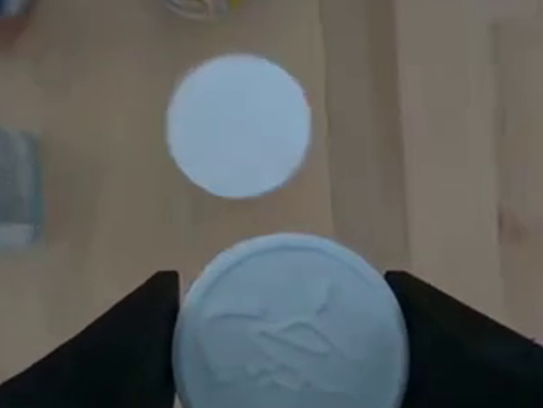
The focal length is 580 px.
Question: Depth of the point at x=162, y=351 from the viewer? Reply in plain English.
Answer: In this image, the depth of the point at x=162, y=351 is roughly 8.3 centimeters.

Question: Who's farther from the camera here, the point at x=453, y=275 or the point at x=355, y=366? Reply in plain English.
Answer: From the camera's viewpoint, the farther of the point at x=453, y=275 and the point at x=355, y=366 is the point at x=453, y=275.

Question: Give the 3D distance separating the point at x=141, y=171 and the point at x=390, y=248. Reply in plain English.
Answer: Straight-line distance, the point at x=141, y=171 to the point at x=390, y=248: 13.0 centimeters.

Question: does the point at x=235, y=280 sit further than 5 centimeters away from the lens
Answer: Yep.

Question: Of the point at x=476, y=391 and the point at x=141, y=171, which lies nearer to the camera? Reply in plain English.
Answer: In this photo, of the point at x=476, y=391 and the point at x=141, y=171, the one closer to the camera is the point at x=476, y=391.

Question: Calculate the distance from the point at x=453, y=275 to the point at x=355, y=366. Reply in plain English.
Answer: Going straight from the point at x=453, y=275 to the point at x=355, y=366 covers 21.8 centimeters.

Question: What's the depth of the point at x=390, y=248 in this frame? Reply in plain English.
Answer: The z-distance from the camera to the point at x=390, y=248 is 29.2 centimeters.

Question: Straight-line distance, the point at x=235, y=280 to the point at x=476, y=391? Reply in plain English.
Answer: The straight-line distance between the point at x=235, y=280 and the point at x=476, y=391 is 3.7 centimeters.

